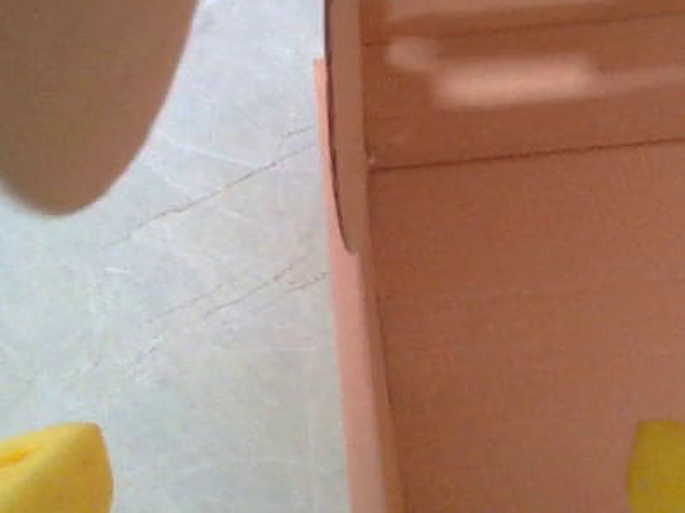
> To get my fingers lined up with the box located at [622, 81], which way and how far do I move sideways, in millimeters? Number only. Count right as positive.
56
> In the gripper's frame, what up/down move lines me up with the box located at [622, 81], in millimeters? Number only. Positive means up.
32
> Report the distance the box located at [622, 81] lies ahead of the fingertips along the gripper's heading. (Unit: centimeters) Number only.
7.4
